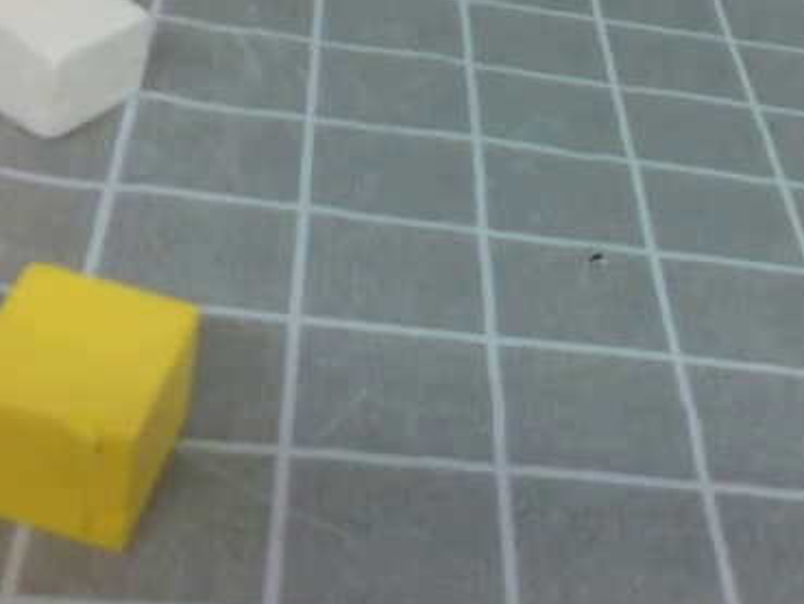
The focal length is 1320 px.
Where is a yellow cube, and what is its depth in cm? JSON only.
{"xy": [66, 404], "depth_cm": 24.0}
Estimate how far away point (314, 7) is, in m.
0.419
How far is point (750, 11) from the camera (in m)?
0.483
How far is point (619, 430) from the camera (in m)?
0.312
